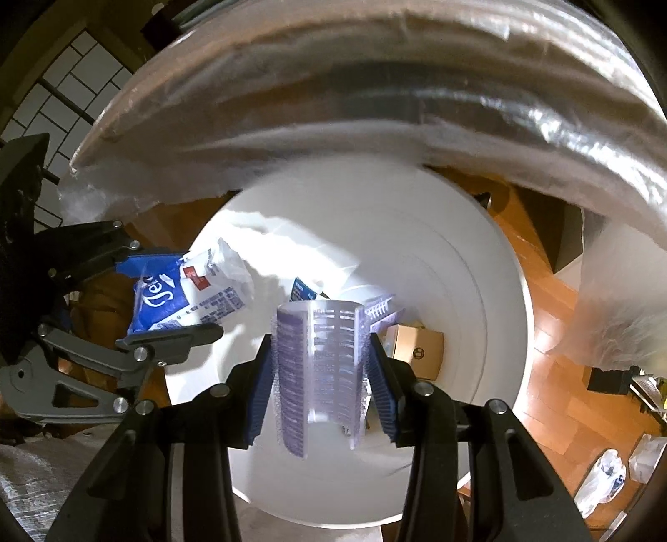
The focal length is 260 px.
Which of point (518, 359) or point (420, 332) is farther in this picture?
point (420, 332)

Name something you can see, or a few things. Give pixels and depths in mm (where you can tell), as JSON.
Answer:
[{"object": "brown cardboard box", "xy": [417, 351], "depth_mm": 241}, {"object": "white-tiled wall", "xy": [79, 84]}, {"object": "ribbed purple plastic roller", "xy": [319, 375], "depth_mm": 98}]

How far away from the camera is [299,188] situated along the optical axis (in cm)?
19.8

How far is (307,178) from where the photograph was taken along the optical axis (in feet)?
0.615

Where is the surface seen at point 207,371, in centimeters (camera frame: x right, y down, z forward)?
(-9.6, 7.6, 19.2)

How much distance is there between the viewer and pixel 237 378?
7.7 centimetres

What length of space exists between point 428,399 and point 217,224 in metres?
0.201

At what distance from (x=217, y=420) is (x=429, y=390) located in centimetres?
6.2

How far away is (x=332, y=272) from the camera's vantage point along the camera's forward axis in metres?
0.259

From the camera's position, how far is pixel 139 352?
9.0cm

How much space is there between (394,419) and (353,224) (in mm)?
175

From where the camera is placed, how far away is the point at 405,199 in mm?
169

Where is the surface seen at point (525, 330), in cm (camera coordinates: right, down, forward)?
(11.0, 2.7, 10.5)

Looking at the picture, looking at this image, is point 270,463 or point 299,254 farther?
point 299,254

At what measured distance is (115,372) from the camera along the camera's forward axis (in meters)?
0.080

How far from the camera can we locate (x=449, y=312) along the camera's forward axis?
208mm

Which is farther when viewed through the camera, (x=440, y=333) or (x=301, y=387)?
(x=440, y=333)

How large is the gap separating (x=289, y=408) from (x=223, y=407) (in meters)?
0.044
